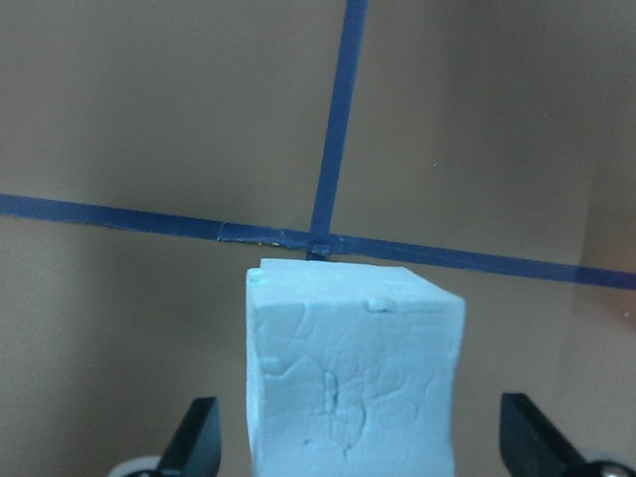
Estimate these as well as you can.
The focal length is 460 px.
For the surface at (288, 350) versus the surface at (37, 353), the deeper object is the surface at (37, 353).
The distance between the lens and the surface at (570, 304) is 26.4 cm.
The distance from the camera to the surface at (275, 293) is 15.2 cm.
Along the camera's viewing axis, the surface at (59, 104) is 21.4 cm out.
